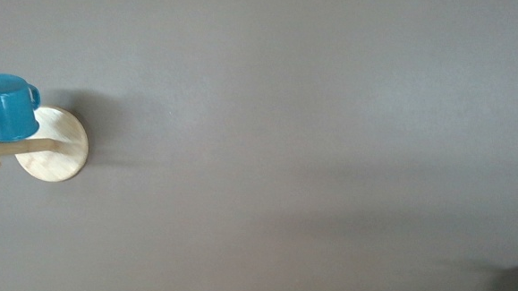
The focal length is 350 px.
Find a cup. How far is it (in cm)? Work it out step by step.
Pixel: (8, 100)
Edge pixels: (5, 74), (10, 140)
Size in pixels = √((10 - 5)² + (140 - 74)²) = 66 px
Real size ≈ 8.8 cm
Depth = focal length · real size / size in pixels = 350 · 8.8 / 66 = 46.7 cm
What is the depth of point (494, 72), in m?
0.567
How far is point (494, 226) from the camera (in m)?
0.614
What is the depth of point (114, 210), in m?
0.623
